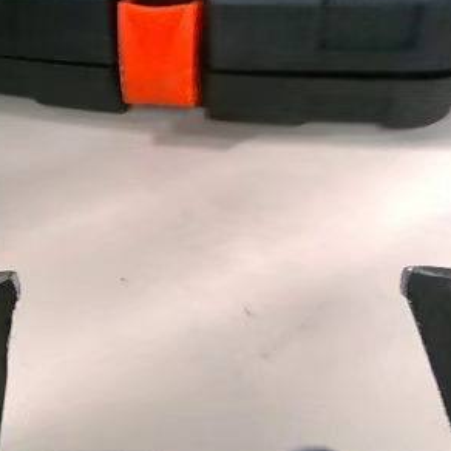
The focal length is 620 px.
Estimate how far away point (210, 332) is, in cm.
16.6
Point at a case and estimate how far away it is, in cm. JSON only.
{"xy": [247, 13], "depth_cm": 19.4}
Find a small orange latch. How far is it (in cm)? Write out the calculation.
Position in the image: (158, 36)
Endpoints: (158, 103), (159, 6)
Size in pixels = √((159 - 158)² + (103 - 6)²) = 97 px
True size ≈ 3.2 cm
Depth = focal length × true size / size in pixels = 620 × 3.2 / 97 = 20.5 cm
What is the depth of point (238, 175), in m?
0.209
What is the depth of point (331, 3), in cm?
19.0
